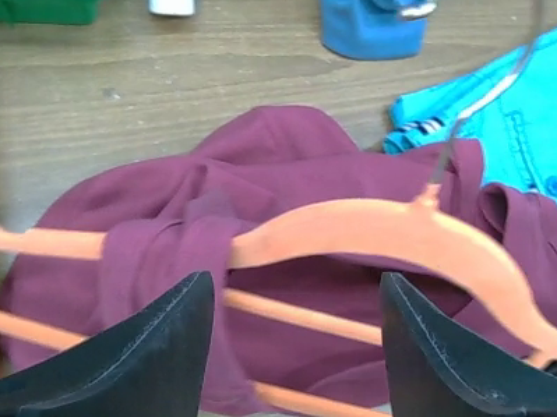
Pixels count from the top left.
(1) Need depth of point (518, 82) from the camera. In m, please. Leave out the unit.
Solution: 0.408
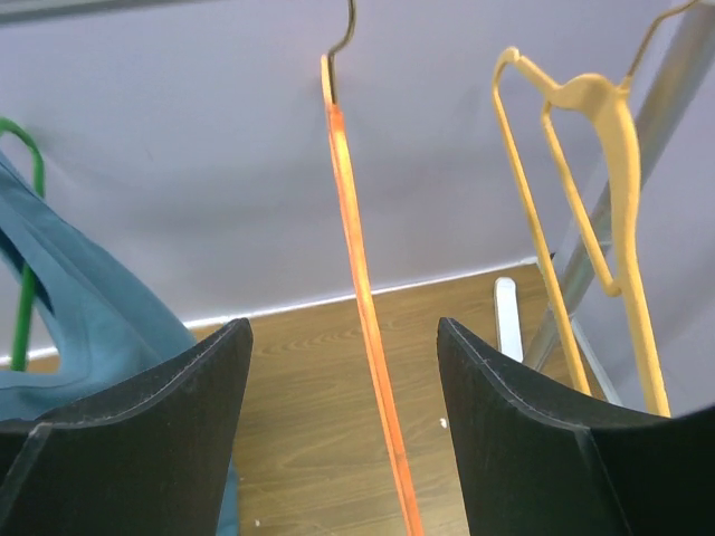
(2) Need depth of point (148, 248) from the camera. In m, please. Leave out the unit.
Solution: 0.567
